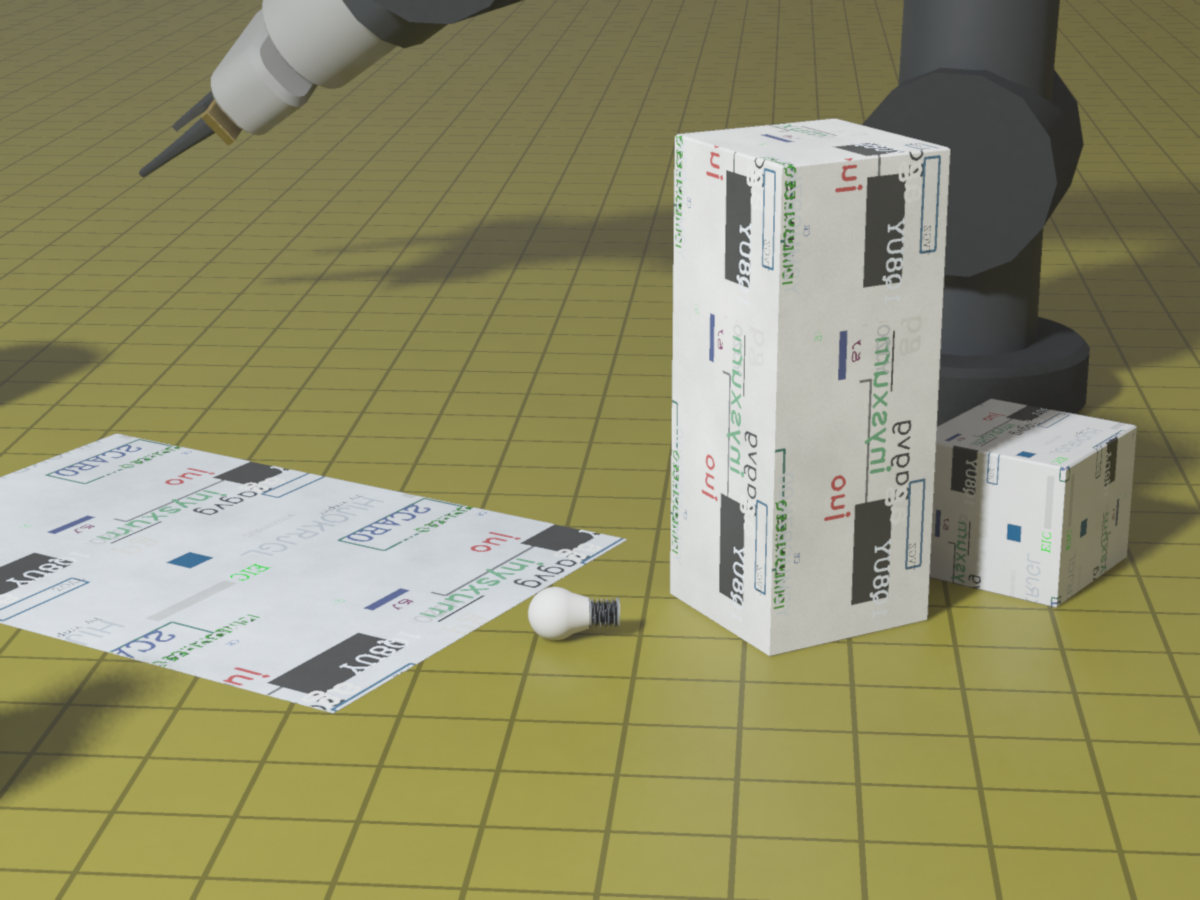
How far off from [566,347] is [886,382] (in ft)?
1.485

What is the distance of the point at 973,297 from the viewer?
44.28 inches

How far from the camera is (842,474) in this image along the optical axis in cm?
84.9

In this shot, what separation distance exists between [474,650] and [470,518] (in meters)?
0.150

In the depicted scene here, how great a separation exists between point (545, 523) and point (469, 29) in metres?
1.692

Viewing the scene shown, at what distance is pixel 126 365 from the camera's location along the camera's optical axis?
124.5 cm

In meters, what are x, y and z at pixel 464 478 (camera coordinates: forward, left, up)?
(1.059, 0.064, -0.013)

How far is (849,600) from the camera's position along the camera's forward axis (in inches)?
34.18

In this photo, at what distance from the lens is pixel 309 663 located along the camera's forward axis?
0.850 meters

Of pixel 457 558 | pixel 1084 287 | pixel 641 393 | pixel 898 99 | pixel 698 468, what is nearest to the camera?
pixel 698 468

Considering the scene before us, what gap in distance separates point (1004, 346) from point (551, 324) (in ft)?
0.998

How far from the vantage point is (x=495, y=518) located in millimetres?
1005

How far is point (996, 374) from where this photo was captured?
111.1 cm

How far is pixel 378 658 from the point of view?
0.855 m

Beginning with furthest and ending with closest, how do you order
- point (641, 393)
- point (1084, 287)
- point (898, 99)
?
point (1084, 287) > point (641, 393) > point (898, 99)

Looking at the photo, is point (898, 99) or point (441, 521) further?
point (898, 99)

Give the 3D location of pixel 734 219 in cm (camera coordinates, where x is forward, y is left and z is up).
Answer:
(83.1, -5.0, 8.6)

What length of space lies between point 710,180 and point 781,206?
48mm

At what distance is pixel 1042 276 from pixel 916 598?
0.607m

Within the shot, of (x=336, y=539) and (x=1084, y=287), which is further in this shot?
(x=1084, y=287)

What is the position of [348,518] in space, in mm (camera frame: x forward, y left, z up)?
(1005, 113, -31)

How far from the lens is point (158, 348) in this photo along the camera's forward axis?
127.9cm

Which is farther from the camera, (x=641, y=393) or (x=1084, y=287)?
(x=1084, y=287)
